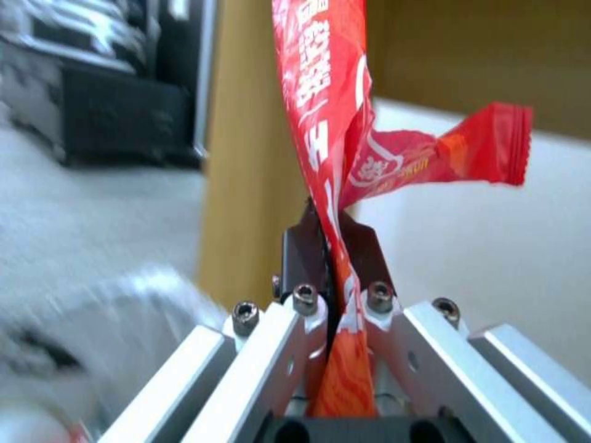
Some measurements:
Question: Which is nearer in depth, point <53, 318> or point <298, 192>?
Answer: Point <53, 318>.

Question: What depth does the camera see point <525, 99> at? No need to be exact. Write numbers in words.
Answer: Thirty-eight centimetres.

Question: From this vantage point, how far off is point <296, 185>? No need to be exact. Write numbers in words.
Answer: Forty-three centimetres.

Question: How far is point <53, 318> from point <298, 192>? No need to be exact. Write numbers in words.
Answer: Thirty centimetres.

